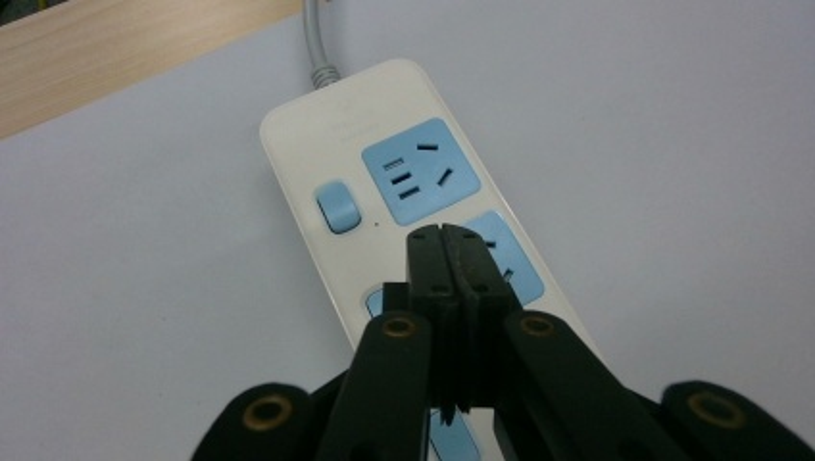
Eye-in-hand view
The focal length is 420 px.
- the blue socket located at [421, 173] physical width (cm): 3.4
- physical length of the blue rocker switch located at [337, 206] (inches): 0.8
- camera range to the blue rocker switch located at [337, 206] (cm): 14.6
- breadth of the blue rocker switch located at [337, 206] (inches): 0.5
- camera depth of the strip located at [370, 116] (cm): 16.0
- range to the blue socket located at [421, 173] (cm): 15.1
